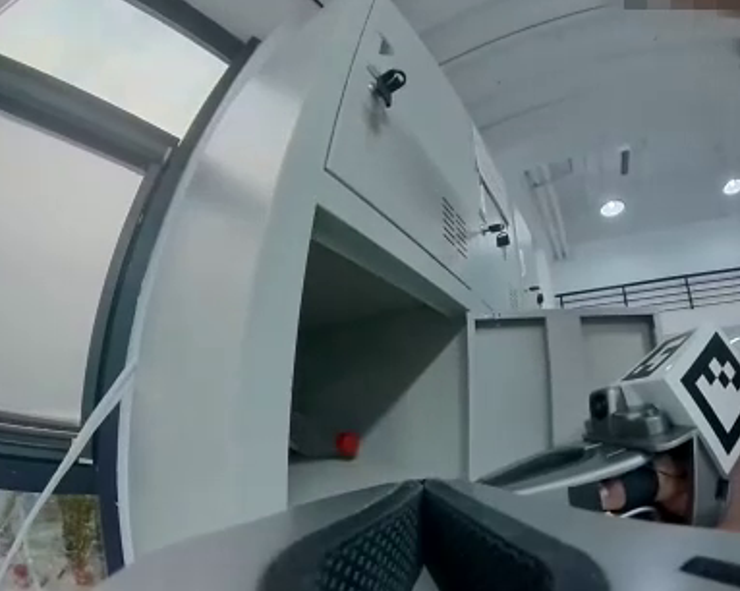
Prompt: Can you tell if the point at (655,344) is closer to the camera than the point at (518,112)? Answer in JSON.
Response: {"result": true}

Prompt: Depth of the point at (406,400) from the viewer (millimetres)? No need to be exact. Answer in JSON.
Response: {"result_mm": 408}

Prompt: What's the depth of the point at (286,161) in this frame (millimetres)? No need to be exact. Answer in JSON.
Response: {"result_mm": 186}

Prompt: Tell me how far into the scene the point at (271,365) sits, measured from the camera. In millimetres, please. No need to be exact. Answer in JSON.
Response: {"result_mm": 148}

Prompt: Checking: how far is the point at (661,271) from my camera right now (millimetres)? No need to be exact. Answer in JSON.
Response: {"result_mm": 3893}

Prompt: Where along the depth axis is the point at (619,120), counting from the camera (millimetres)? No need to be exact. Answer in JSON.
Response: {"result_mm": 1225}

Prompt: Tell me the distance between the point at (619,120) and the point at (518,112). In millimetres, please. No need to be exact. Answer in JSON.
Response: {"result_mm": 602}

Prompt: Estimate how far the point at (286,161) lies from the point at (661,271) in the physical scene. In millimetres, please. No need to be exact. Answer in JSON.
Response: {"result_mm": 6559}

